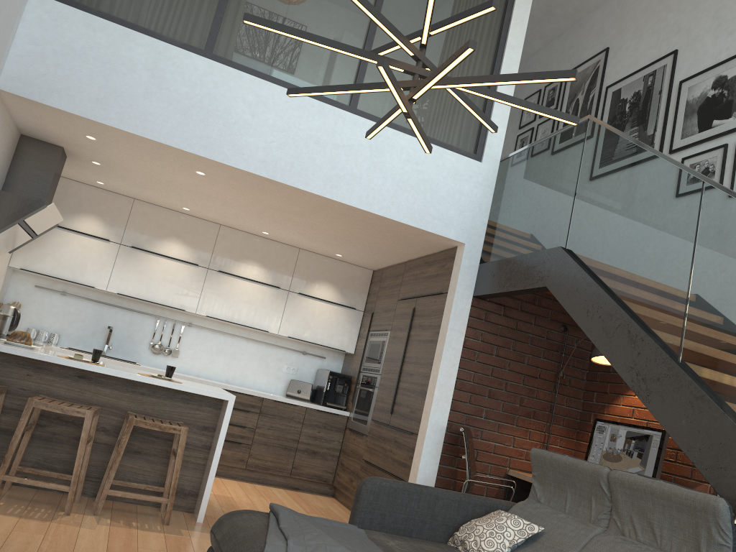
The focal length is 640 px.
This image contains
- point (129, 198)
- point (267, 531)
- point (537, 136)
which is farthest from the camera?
point (537, 136)

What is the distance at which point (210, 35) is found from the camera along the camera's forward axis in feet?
15.0

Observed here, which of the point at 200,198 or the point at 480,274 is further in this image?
the point at 200,198

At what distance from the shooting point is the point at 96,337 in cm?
632

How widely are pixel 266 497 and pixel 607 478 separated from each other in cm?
343

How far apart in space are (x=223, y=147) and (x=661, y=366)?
3139mm

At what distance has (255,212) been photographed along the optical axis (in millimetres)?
5693

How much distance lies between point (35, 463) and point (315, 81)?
130 inches

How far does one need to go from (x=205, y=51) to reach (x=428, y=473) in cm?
350

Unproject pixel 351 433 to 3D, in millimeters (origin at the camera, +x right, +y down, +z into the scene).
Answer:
(-160, 1559, 6300)

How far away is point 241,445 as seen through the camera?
6130 mm

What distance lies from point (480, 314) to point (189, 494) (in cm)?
255

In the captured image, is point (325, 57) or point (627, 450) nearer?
point (627, 450)

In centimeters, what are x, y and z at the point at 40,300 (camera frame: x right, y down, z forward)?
(-317, 24, 618)

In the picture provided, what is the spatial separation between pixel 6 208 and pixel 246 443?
2.97 meters

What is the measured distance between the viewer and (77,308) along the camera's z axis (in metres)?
6.28

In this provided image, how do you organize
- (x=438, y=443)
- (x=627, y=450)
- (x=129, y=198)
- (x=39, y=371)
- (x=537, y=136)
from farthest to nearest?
(x=537, y=136) → (x=129, y=198) → (x=438, y=443) → (x=627, y=450) → (x=39, y=371)

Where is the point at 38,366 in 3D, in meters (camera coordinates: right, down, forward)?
(-2.16, 0.60, 4.18)

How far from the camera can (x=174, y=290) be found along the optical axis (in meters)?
6.31

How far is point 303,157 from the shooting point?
186 inches

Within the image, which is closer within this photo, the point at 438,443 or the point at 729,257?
the point at 729,257

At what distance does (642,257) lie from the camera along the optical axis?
3494mm

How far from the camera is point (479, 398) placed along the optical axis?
503 cm
